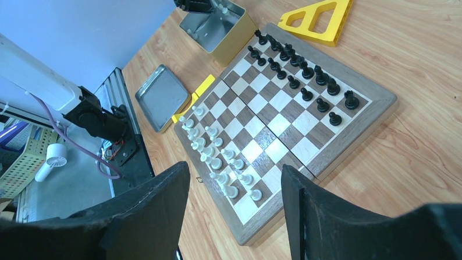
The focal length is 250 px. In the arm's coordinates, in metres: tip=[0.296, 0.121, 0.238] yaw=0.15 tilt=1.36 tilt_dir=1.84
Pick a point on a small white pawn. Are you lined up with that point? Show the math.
Small white pawn: at (254, 193)
Going straight down, the gripper lands at: (324, 217)
Error right in the picture ≈ -0.086 m
Error up in the picture ≈ 0.035 m
Picture right, in the arm's axes = (cos(yaw), sin(yaw)) = (cos(0.15), sin(0.15)) = (0.989, 0.149)
Picture up, in the arm's axes = (-sin(yaw), cos(yaw)) = (-0.149, 0.989)
Move = error right · picture right + error up · picture up = -0.086 · (0.989, 0.149) + 0.035 · (-0.149, 0.989) = (-0.090, 0.022) m
Goal = tip + move = (0.296, 0.121) + (-0.090, 0.022) = (0.206, 0.143) m
Distance to move = √((-0.090)² + 0.022²) = 0.093 m
Lined up (within 0.02 m)? 0.093 ≥ 0.02, so no
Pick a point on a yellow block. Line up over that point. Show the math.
Yellow block: at (208, 81)
Going straight down, the gripper lands at: (324, 217)
Error right in the picture ≈ -0.194 m
Error up in the picture ≈ 0.282 m
Picture right, in the arm's axes = (cos(yaw), sin(yaw)) = (cos(0.15), sin(0.15)) = (0.989, 0.149)
Picture up, in the arm's axes = (-sin(yaw), cos(yaw)) = (-0.149, 0.989)
Move = error right · picture right + error up · picture up = -0.194 · (0.989, 0.149) + 0.282 · (-0.149, 0.989) = (-0.234, 0.250) m
Goal = tip + move = (0.296, 0.121) + (-0.234, 0.250) = (0.062, 0.371) m
Distance to move = √((-0.234)² + 0.250²) = 0.342 m
Lined up before moving (within 0.02 m)? 0.342 ≥ 0.02, so no
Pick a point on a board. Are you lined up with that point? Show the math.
Board: at (276, 131)
Going straight down, the gripper lands at: (324, 217)
Error right in the picture ≈ -0.049 m
Error up in the picture ≈ 0.128 m
Picture right, in the arm's axes = (cos(yaw), sin(yaw)) = (cos(0.15), sin(0.15)) = (0.989, 0.149)
Picture up, in the arm's axes = (-sin(yaw), cos(yaw)) = (-0.149, 0.989)
Move = error right · picture right + error up · picture up = -0.049 · (0.989, 0.149) + 0.128 · (-0.149, 0.989) = (-0.068, 0.119) m
Goal = tip + move = (0.296, 0.121) + (-0.068, 0.119) = (0.228, 0.240) m
Distance to move = √((-0.068)² + 0.119²) = 0.137 m
Lined up (within 0.02 m)? 0.137 ≥ 0.02, so no
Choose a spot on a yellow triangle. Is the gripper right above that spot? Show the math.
Yellow triangle: at (307, 13)
Going straight down, the gripper lands at: (324, 217)
Error right in the picture ≈ 0.024 m (measured parallel to the ground, though from here the point appears left of the landing spot)
Error up in the picture ≈ 0.352 m
Picture right, in the arm's axes = (cos(yaw), sin(yaw)) = (cos(0.15), sin(0.15)) = (0.989, 0.149)
Picture up, in the arm's axes = (-sin(yaw), cos(yaw)) = (-0.149, 0.989)
Move = error right · picture right + error up · picture up = 0.024 · (0.989, 0.149) + 0.352 · (-0.149, 0.989) = (-0.029, 0.352) m
Goal = tip + move = (0.296, 0.121) + (-0.029, 0.352) = (0.267, 0.473) m
Distance to move = √((-0.029)² + 0.352²) = 0.353 m
Lined up (within 0.02 m)? 0.353 ≥ 0.02, so no
